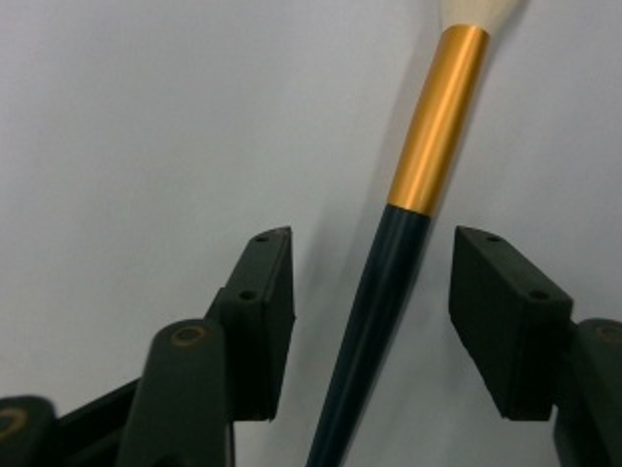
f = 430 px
### does the spot at pixel 250,360 sit further than 50 millimetres away from the lens
yes

### Give me the range from the camera to the spot at pixel 577,308. Measure in mm.
115

### Say the depth of the spot at pixel 190,32. Measure in mm.
125

### the spot at pixel 186,206 further than 260 millimetres from cam
no

### does the camera sit more than 80 millimetres from the spot at pixel 529,220
yes

### Tell me the distance from the viewpoint to the spot at pixel 70,96. Measure in mm.
132

### I want to know how far the spot at pixel 190,32 is from the spot at pixel 70,96. Measure in mm.
41

